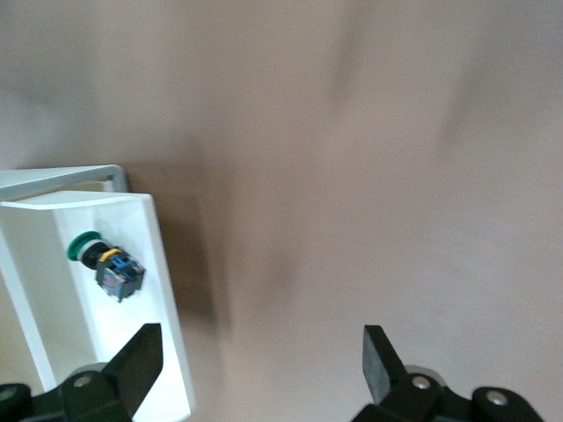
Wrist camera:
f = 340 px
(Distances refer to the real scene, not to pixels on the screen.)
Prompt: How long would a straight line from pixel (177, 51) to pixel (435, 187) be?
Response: approx. 29.0 centimetres

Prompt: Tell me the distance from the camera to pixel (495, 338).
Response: approx. 26.0 centimetres

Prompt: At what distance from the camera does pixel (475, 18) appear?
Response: approx. 21.6 centimetres

